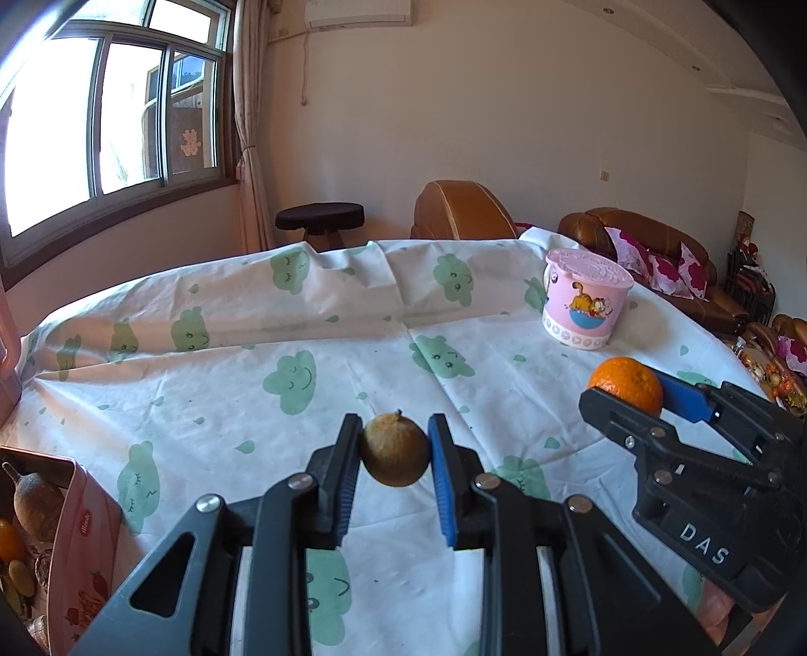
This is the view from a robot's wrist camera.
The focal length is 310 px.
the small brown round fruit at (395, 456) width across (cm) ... 2.4
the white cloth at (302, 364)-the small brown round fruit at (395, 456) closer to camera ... small brown round fruit
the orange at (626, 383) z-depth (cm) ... 11.4
